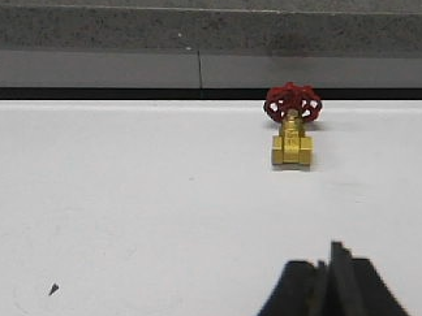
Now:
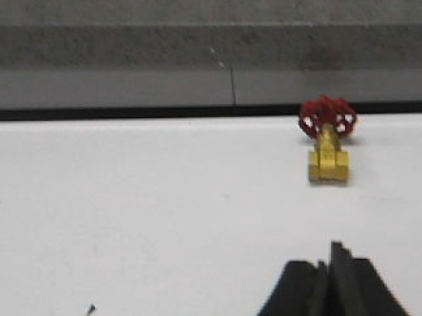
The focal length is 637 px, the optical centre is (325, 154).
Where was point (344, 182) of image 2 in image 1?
[307, 167]
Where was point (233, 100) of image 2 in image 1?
[200, 84]
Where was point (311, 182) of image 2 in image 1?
[275, 166]
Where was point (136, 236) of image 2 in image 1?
[100, 217]
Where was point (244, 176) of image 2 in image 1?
[209, 159]
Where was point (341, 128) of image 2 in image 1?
[306, 113]
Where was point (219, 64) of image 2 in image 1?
[186, 48]
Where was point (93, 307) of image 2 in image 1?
[55, 286]
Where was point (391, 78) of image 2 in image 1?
[357, 66]
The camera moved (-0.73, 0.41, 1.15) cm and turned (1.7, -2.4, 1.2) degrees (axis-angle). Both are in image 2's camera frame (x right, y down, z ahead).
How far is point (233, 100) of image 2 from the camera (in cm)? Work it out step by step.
In image 1: (200, 84)
Lens distortion: small
Without the rotation = (200, 84) rotated by (-1.7, 2.4, -1.2) degrees = (227, 106)
Disparity in x = 227 - 233 = -6 px, too small to triangulate
Estimated depth ≈ 61.3 cm
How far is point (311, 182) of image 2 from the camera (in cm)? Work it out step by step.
In image 1: (275, 166)
Lens distortion: small
Without the rotation = (275, 166) rotated by (-1.7, 2.4, -1.2) degrees = (302, 186)
Disparity in x = 302 - 311 = -9 px, too small to triangulate
Estimated depth ≈ 53.2 cm
